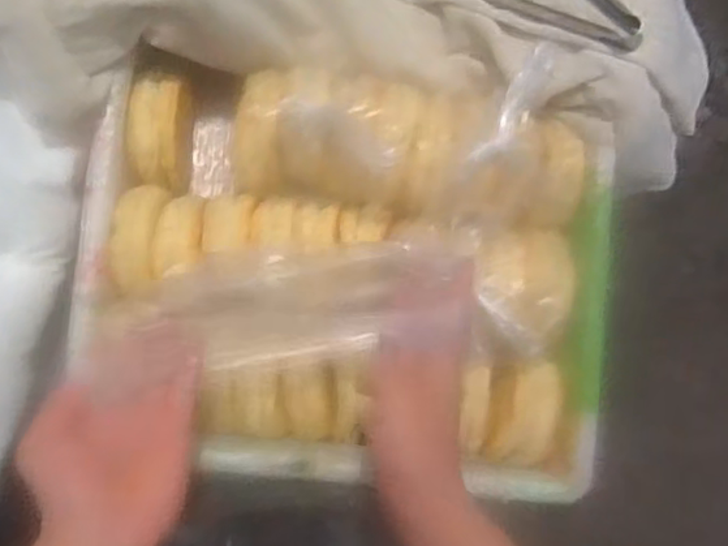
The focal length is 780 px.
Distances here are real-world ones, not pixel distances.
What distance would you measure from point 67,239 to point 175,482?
0.247 metres

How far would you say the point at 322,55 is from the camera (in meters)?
0.637

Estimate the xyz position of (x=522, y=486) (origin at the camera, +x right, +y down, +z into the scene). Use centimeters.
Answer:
(12.3, 16.6, 60.5)

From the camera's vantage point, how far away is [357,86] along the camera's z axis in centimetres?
63.1

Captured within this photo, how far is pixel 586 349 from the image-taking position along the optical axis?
614mm

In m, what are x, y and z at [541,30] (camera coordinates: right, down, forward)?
(0.140, -0.191, 0.617)

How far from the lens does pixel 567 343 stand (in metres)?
0.621

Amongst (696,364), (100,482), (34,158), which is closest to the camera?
(100,482)

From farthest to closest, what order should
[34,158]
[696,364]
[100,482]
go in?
[696,364] → [34,158] → [100,482]

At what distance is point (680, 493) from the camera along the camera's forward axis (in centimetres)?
172.2

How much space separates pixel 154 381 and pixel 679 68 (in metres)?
0.471

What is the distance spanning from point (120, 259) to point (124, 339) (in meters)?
0.075

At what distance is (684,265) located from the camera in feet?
5.375

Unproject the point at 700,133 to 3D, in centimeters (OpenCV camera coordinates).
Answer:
(67.0, -27.8, 156.2)

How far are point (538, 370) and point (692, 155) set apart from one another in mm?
1154

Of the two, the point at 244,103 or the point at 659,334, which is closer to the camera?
the point at 244,103

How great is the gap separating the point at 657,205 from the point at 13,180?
1393mm

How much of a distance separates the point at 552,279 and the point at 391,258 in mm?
151

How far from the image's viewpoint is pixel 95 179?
23.32 inches

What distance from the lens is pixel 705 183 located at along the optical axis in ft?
5.256

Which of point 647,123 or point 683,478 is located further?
point 683,478

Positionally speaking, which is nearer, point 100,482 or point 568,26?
point 100,482

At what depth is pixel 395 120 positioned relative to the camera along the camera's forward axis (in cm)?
62.4
